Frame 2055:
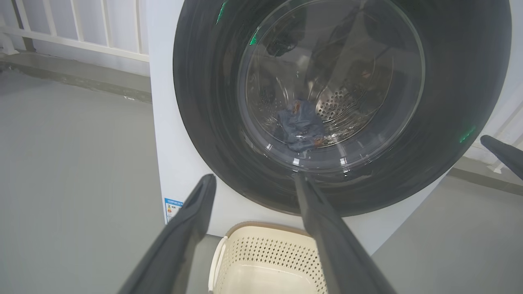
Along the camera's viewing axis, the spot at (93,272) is 428 millimeters out.
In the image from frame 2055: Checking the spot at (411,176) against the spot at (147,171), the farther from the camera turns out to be the spot at (147,171).
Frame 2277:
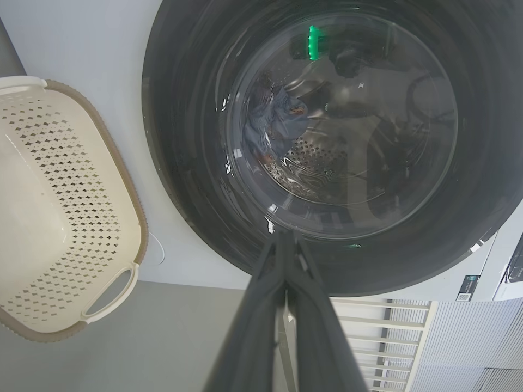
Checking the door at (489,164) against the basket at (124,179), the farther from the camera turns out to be the basket.
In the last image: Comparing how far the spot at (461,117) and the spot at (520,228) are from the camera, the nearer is the spot at (461,117).
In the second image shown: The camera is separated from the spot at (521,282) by 362 millimeters.
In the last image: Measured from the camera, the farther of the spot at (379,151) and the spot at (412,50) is the spot at (379,151).
